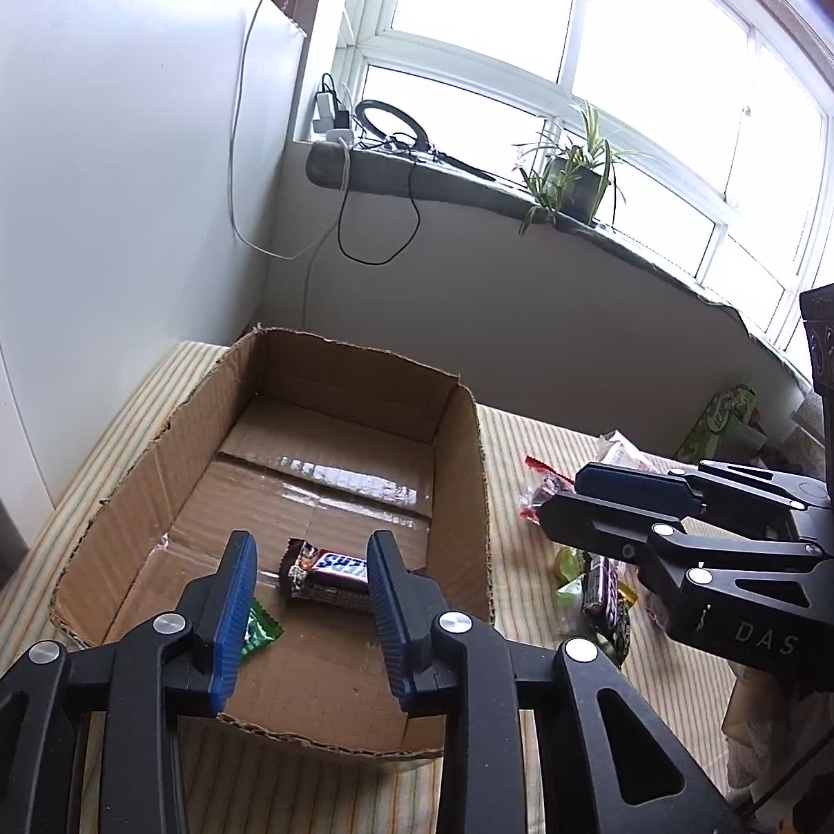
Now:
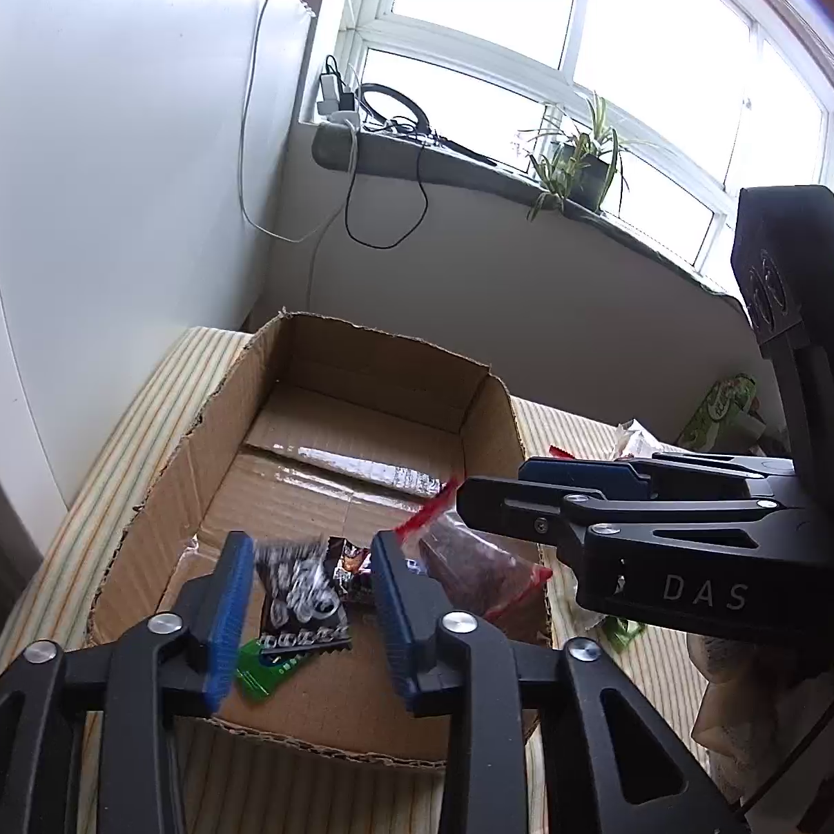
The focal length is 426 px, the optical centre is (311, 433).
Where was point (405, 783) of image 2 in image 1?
[349, 778]
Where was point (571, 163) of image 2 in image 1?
[562, 176]
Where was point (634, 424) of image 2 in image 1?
[616, 434]
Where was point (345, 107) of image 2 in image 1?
[340, 125]
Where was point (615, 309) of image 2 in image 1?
[610, 322]
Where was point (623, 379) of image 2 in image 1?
[619, 392]
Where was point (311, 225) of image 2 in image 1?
[305, 242]
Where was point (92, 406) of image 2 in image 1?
[79, 414]
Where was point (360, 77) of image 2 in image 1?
[360, 94]
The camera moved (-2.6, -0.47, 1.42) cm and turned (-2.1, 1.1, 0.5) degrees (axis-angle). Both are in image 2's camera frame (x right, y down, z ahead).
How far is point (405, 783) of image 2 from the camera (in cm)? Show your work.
Same point in image 1: (349, 778)
Lens distortion: too large to triangulate
Depth by eye ≈ 13.8 cm
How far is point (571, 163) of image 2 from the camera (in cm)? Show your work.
Same point in image 1: (562, 176)
Lens distortion: too large to triangulate
Depth by eye ≈ 50.6 cm
